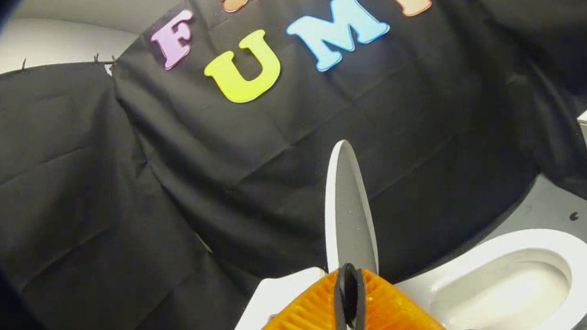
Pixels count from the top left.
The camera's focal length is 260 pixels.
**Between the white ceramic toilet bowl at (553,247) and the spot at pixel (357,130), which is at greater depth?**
spot at pixel (357,130)

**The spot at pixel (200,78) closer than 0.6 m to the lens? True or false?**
false

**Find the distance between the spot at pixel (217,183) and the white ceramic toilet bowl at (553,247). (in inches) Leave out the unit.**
42.8

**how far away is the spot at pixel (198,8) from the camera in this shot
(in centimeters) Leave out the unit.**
101.1

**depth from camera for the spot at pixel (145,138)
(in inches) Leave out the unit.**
42.7

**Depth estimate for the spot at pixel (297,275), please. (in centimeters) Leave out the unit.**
57.6

